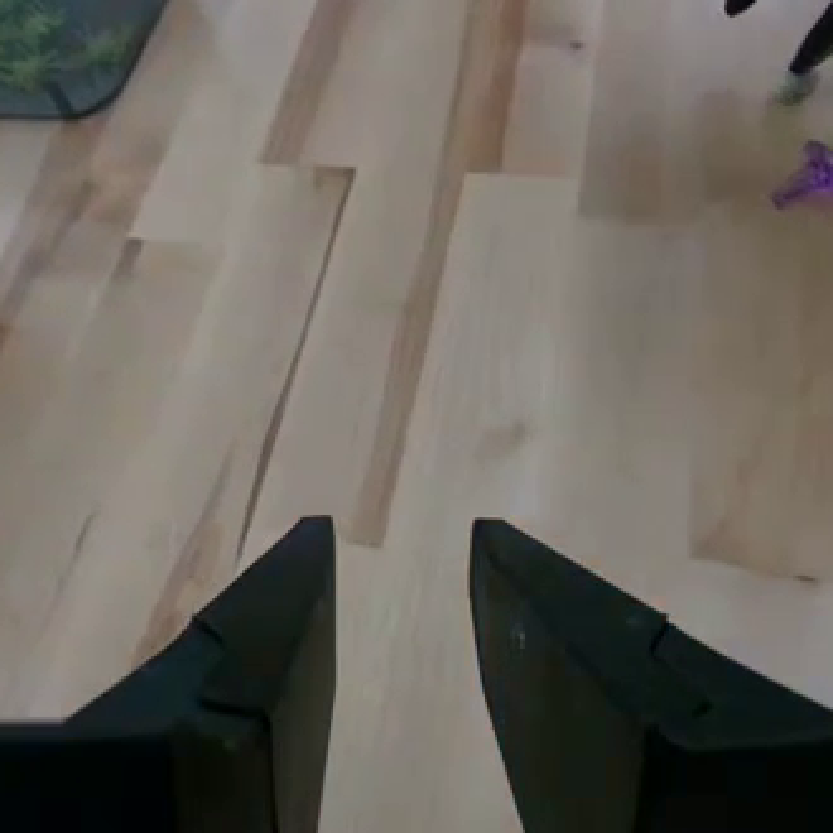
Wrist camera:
1. Suppose a robot drags the hat at [816, 177] a little to the left. Relative to the image, is that away from the centre or toward the centre?
toward the centre
2. If you covered the half of the photo that doesn't show the hat at [816, 177], which half would stay visible, left or right?
right
